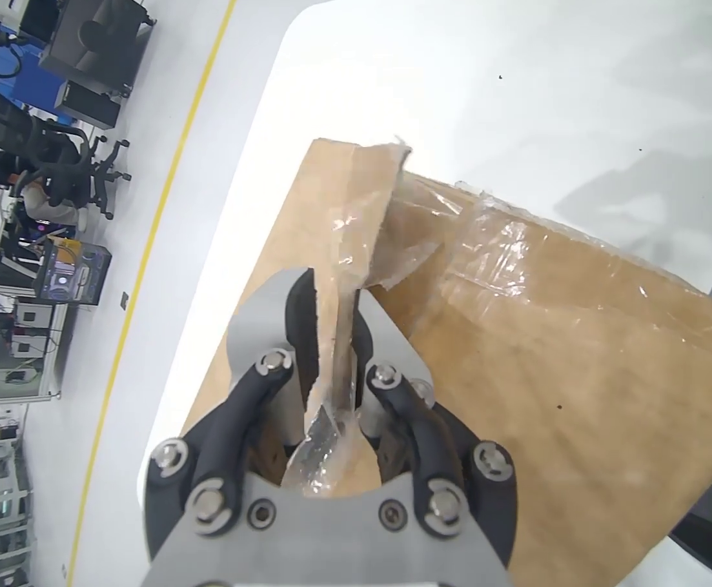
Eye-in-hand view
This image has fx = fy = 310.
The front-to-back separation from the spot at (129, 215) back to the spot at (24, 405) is 1.1 m.
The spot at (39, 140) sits 1.8 m from the camera.
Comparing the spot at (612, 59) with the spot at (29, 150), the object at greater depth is the spot at (29, 150).
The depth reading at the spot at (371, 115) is 0.4 m.
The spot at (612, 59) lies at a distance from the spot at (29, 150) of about 3.0 m.
